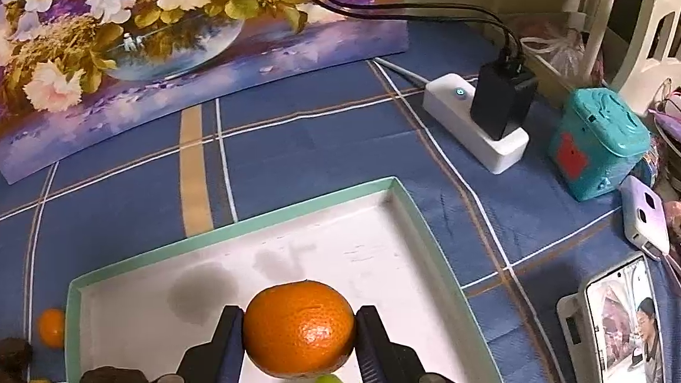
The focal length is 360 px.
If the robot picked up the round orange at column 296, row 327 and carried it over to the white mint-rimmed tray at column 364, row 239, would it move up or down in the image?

up

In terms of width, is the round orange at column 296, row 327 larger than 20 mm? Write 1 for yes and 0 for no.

1

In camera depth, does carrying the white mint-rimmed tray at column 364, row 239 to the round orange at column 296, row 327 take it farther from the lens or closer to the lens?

closer

